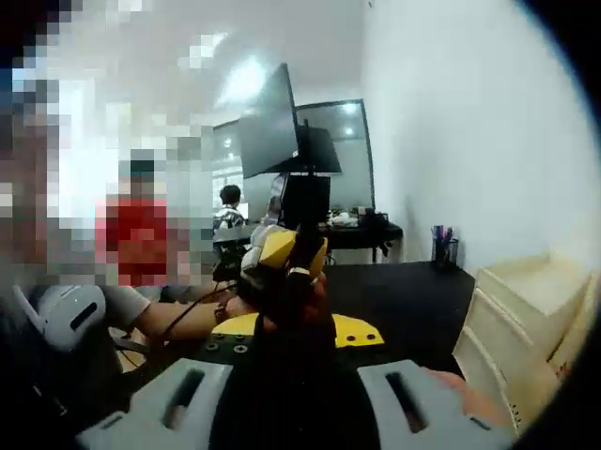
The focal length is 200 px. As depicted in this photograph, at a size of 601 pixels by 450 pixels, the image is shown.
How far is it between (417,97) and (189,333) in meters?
1.106

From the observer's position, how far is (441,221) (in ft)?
2.071

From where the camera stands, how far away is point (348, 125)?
7.707 feet

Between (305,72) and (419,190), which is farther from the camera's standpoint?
(305,72)

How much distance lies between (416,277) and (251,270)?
19.68 inches

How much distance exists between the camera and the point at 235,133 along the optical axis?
2.647 m

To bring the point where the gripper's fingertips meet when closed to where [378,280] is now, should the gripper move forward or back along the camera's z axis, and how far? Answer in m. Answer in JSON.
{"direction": "forward", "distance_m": 0.382}

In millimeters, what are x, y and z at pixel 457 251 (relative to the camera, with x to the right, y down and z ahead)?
(528, 90, 501)

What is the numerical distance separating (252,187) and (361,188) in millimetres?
1462

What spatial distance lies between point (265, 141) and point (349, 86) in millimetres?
2238

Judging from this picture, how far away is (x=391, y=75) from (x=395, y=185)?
804 millimetres

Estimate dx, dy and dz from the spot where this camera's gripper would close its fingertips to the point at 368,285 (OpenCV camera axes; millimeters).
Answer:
(175, 108, 364)

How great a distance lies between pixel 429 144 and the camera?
25.60 inches

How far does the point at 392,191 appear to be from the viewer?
1478 millimetres

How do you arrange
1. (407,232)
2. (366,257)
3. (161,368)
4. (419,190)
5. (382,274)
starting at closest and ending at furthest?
1. (161,368)
2. (382,274)
3. (419,190)
4. (407,232)
5. (366,257)

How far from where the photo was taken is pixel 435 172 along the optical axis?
64.6 cm

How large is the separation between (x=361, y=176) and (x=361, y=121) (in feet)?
2.512

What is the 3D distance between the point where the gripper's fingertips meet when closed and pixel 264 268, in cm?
6.9

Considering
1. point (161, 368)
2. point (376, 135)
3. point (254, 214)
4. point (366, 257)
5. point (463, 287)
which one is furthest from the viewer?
point (254, 214)

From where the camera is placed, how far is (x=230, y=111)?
220.0cm

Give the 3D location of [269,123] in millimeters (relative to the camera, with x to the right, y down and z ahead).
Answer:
(-116, -398, 703)

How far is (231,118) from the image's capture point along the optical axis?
2.309m

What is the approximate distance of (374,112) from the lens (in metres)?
1.714

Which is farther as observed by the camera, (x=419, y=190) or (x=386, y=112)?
(x=386, y=112)

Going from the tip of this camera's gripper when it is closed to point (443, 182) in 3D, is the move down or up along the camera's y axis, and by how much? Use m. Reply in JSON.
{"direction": "up", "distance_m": 0.212}

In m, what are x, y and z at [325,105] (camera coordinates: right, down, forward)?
(0.368, -1.649, 2.379)

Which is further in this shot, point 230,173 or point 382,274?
point 230,173
